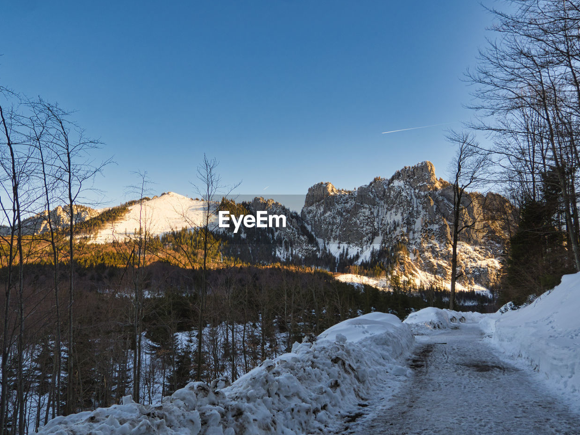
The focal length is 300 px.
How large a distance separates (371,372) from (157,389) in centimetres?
3614

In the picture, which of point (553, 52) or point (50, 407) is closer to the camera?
point (553, 52)

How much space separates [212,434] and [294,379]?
1.81 meters

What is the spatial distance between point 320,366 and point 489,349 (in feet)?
23.6

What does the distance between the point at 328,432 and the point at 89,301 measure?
42.6 metres

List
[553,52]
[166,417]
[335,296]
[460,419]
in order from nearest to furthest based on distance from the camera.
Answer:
[166,417] < [460,419] < [553,52] < [335,296]

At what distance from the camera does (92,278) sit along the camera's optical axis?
74269mm

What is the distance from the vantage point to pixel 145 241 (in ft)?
42.3

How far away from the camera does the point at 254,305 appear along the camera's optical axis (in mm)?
42152

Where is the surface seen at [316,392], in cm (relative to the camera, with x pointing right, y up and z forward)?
(46, -302, 522)

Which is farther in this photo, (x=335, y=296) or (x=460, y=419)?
(x=335, y=296)

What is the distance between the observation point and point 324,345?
6980 mm

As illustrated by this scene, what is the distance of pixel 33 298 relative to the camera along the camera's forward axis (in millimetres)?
11310

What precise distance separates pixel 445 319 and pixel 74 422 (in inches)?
804

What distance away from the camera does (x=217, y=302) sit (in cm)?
2880

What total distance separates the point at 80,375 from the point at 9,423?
639 cm

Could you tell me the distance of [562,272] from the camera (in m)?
15.7

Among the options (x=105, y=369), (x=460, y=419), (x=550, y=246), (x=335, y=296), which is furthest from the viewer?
(x=335, y=296)

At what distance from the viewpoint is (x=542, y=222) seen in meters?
20.1

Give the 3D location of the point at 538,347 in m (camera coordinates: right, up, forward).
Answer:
(5.72, -3.02, 6.96)

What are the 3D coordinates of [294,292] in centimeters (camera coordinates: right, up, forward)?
(59, -923, 3729)

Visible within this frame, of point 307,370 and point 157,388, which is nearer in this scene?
point 307,370

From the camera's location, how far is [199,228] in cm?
1156
